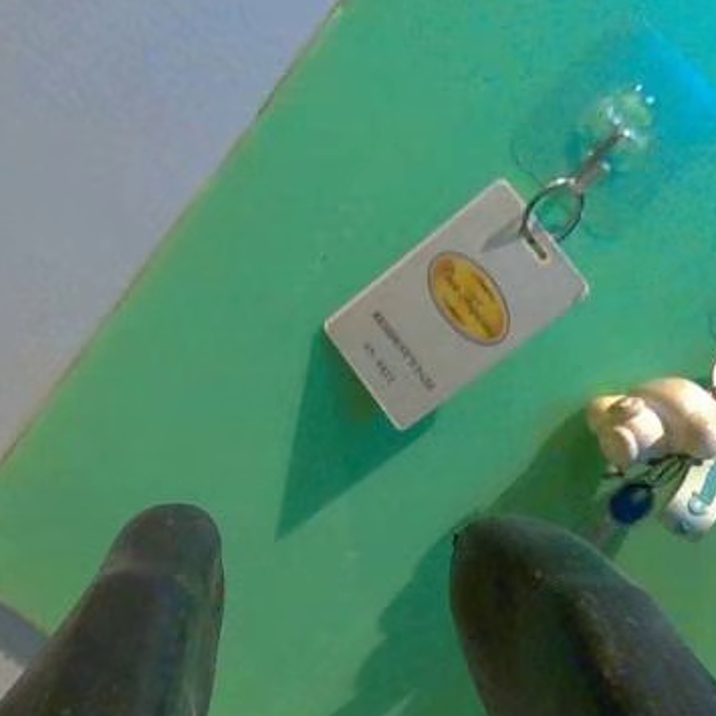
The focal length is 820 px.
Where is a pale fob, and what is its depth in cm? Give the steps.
Position in the image: (666, 416)
Edges: (651, 382), (660, 456)
Size in the image = √((660 - 651)² + (456 - 382)²) = 75 px
True size ≈ 2.6 cm
Depth = focal length × true size / size in the image = 820 × 2.6 / 75 = 28.4 cm
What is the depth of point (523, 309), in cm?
27.0
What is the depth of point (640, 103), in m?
0.258
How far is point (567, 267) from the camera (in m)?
0.265
